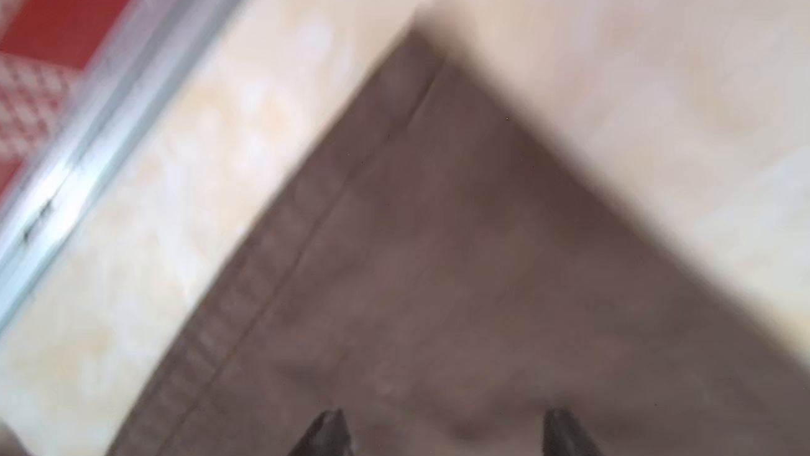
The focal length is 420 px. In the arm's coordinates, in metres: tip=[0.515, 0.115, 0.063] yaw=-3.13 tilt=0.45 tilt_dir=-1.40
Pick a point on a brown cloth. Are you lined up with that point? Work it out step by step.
Brown cloth: at (437, 290)
Going straight down, the gripper lands at: (452, 352)
Gap right in the picture ≈ -0.005 m
Gap up in the picture ≈ 0.019 m
Picture right, in the arm's axes = (cos(yaw), sin(yaw)) = (cos(-3.13), sin(-3.13)) = (-1.000, -0.012)
Picture up, in the arm's axes = (-sin(yaw), cos(yaw)) = (0.012, -1.000)
Move = gap right × picture right + gap up × picture up = -0.005 × (-1.000, -0.012) + 0.019 × (0.012, -1.000) = (0.005, -0.019) m
Target = tip + move = (0.515, 0.115) + (0.005, -0.019) = (0.520, 0.096) m
Length of the move = √(0.005² + (-0.019)²) = 0.01965 m
Lined up (within 0.02 m)? 0.01965 < 0.02, so yes
